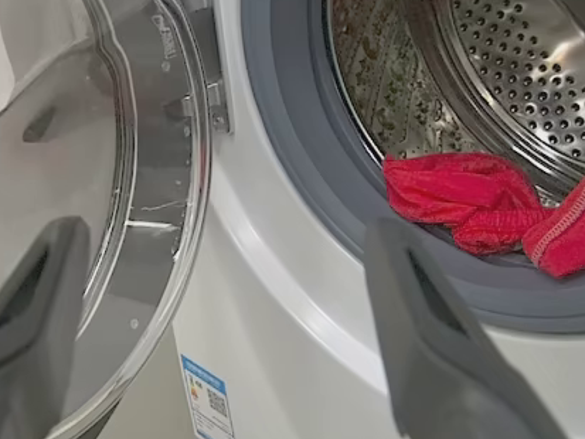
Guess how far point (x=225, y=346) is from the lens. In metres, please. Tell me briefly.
About 0.652 m.
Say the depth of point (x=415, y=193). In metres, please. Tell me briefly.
Maybe 0.518 m.
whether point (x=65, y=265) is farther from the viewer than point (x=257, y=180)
no
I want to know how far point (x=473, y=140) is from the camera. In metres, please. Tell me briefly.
0.808 m or so.
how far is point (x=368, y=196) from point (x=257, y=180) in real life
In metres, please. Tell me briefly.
About 0.089 m, straight-line.
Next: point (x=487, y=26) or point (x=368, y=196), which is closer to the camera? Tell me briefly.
The closer one is point (x=368, y=196).
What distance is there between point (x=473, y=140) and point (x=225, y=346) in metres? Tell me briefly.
My estimate is 0.371 m.
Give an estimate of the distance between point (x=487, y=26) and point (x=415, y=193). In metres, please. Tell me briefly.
I get 0.351 m.
